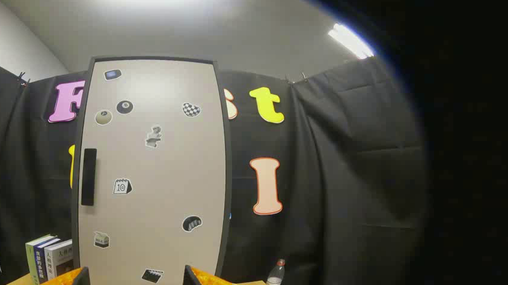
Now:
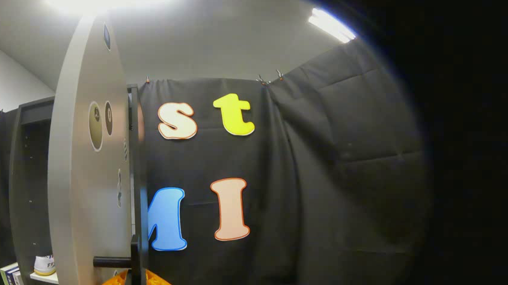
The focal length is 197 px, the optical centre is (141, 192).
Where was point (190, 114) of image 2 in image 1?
[230, 99]
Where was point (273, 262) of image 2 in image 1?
[300, 238]
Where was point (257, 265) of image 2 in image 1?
[286, 240]
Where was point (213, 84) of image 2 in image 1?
[248, 77]
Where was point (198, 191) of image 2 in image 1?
[238, 166]
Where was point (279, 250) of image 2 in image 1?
[305, 227]
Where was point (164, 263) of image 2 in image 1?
hidden
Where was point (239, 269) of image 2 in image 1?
[271, 244]
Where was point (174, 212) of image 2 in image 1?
hidden
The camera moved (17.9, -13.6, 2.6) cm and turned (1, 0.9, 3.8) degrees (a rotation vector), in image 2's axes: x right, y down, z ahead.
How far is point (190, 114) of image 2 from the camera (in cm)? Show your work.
Same point in image 1: (230, 99)
Lens distortion: too large to triangulate
Depth ≈ 79.4 cm
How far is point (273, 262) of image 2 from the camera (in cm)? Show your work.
Same point in image 1: (300, 238)
Lens distortion: too large to triangulate
Depth ≈ 66.1 cm
